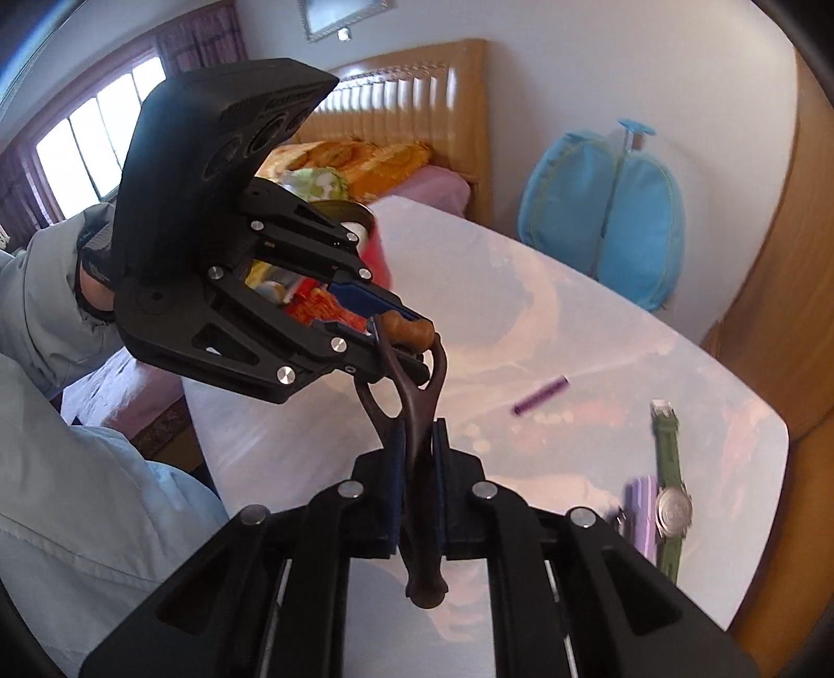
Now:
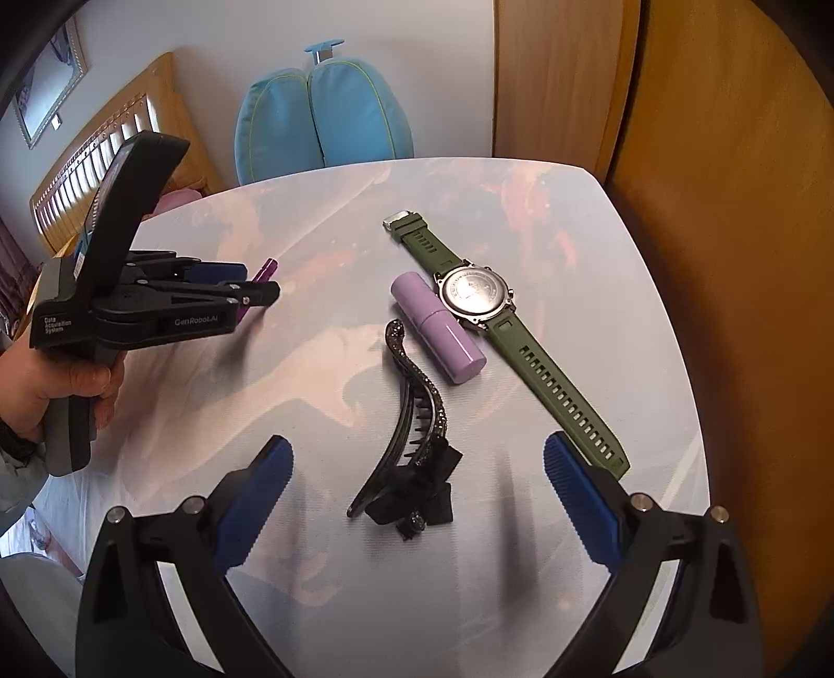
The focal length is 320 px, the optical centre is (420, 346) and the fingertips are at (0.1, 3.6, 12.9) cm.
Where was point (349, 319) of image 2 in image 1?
[597, 479]
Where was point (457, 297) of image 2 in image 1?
[663, 510]
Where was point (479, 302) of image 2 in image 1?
[672, 522]
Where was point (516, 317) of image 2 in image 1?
[680, 544]
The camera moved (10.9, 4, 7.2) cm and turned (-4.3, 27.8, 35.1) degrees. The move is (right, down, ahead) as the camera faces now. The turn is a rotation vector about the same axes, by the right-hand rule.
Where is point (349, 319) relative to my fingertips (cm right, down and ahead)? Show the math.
In image 1: (597, 479)
Lens distortion: too large to triangulate
Depth by eye: about 20.9 cm
Right of the camera: about -4.8 cm
Down from the camera: about -1.8 cm
Offset = (right, down, depth) - fingertips = (-4.8, -1.8, 20.9) - (0.1, 3.6, 12.9) = (-4.9, -5.4, 8.0) cm
Between the fingers? no
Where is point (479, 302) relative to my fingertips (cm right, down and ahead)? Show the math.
In image 1: (672, 522)
Lens distortion: significant, but it mostly cancels in the depth
Corrected for the turn = (672, 522) rotated by (4.3, -27.8, -35.1) degrees = (515, 364)
Parallax in y = 364 - 302 = 62 px
Pixels from centre = 364 - 346 = 18 px
Depth = (focal length * move down - pixels from centre * move ahead) / parallax = (320 * 4 - 18 * 7.2) / 62 = (1280 - 129.6) / 62 = 1150.4 / 62 = 18.6 cm
Right of the camera = (x - centre x) * depth / focal length = (479 - 420) * 18.6 / 320 = 3.4 cm
Down from the camera = (y - centre y) * depth / focal length = (302 - 346) * 18.6 / 320 = -2.6 cm
Offset = (right, down, depth) - fingertips = (3.4, -2.6, 18.6) - (0.1, 3.6, 12.9) = (3.3, -6.2, 5.7) cm
Between the fingers? no
